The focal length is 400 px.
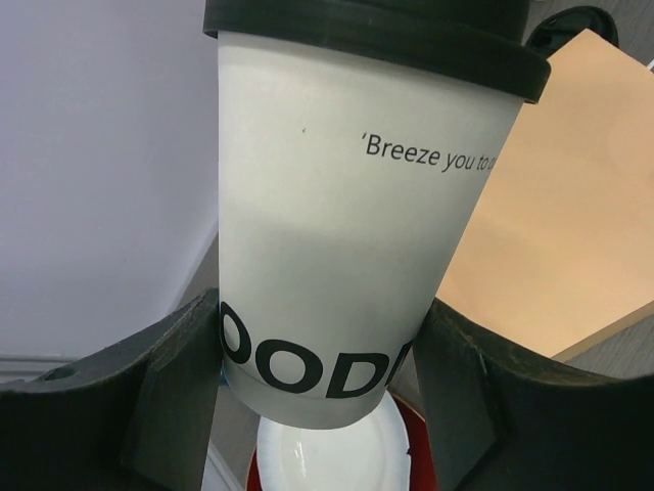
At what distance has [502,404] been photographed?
0.07m

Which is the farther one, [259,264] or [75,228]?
[75,228]

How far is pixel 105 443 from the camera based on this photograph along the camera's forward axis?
6.3 centimetres

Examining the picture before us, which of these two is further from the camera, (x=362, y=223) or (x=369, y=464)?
(x=369, y=464)

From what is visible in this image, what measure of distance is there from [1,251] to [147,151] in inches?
9.52

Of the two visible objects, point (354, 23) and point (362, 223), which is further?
point (362, 223)

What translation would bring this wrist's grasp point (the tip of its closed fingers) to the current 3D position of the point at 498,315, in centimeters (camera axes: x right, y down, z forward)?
(14.0, 3.6, 17.1)

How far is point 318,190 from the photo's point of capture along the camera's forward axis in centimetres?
8.3

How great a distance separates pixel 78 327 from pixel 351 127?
75.4 cm

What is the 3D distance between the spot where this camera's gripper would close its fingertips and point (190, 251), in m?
0.66

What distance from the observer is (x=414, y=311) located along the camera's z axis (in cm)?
11.0

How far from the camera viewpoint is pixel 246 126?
3.34 inches

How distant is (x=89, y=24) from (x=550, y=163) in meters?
0.56

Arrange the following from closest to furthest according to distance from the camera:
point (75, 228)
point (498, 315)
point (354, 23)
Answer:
point (354, 23)
point (498, 315)
point (75, 228)

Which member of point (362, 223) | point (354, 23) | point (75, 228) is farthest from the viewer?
point (75, 228)

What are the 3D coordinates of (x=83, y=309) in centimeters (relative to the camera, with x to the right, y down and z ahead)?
(-41.1, 10.4, 66.8)

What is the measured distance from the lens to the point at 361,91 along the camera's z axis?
7.2cm

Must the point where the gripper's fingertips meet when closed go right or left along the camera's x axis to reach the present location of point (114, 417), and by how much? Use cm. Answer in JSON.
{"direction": "left", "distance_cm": 3.2}

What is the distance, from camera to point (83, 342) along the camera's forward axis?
2.276 feet

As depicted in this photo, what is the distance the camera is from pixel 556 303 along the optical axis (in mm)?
300

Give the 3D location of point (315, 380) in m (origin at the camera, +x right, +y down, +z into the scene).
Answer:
(-0.004, 0.037, 0.111)

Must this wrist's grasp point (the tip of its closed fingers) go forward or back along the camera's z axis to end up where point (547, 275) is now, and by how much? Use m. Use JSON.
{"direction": "forward", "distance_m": 0.160}

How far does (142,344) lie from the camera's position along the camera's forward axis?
91 mm

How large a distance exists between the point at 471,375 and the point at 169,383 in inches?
2.57

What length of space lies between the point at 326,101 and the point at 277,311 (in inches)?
2.06

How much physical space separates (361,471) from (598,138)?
40.2 cm

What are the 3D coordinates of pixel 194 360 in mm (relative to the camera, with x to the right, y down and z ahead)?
(-35, 29, 104)
